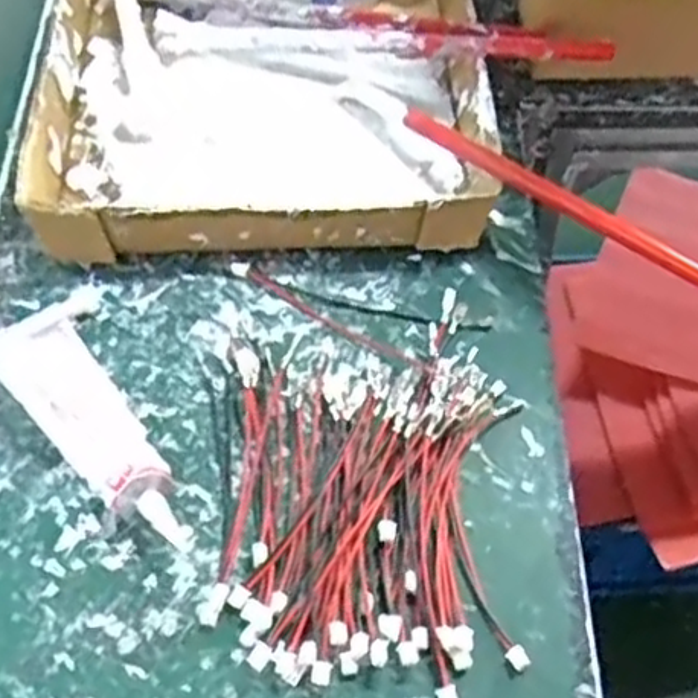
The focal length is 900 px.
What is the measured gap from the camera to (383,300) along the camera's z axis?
0.466 metres

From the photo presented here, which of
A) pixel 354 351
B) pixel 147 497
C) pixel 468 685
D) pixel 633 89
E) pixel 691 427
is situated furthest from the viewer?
pixel 691 427

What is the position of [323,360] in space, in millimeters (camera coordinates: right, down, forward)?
(-11, 6, 439)

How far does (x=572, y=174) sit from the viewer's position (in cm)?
60.2

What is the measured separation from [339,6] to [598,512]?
56.2 centimetres

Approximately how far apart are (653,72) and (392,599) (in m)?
0.385

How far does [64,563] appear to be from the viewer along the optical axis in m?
0.393

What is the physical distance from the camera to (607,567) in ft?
3.496

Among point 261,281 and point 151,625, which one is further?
point 261,281

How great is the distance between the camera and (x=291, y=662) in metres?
0.353

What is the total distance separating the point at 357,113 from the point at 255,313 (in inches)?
6.02

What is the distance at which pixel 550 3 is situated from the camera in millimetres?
513

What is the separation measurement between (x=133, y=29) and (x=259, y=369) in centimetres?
24.7

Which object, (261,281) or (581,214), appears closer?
(581,214)

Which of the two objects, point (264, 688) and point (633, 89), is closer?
point (264, 688)

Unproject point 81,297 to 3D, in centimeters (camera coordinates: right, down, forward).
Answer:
(-13.0, -2.4, 47.3)

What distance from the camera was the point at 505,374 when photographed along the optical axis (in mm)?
434

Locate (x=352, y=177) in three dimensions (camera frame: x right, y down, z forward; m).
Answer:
(0.004, -0.097, 0.527)

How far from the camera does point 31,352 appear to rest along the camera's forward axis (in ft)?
1.364

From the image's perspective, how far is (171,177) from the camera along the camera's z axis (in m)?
0.518

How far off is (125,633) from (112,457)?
0.260 feet

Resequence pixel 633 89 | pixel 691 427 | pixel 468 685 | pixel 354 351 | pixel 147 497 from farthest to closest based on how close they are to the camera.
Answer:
pixel 691 427
pixel 633 89
pixel 354 351
pixel 147 497
pixel 468 685

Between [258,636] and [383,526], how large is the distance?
6.8 cm
